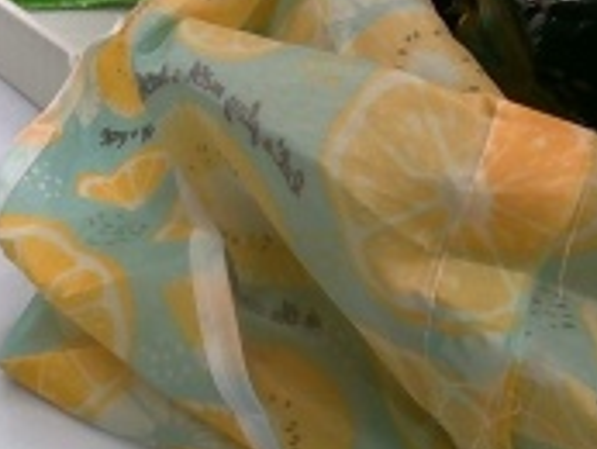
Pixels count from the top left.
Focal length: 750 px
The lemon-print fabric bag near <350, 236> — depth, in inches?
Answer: Close to 5.5in.
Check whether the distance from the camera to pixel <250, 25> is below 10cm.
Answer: no
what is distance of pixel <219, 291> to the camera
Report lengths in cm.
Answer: Pixel <219, 291> sits about 16.1cm away.
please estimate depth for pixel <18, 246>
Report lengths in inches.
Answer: Close to 6.9in.
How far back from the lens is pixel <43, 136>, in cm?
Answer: Estimated at 19.4cm.
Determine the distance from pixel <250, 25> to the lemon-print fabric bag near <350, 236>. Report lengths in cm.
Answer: Approximately 8.5cm.
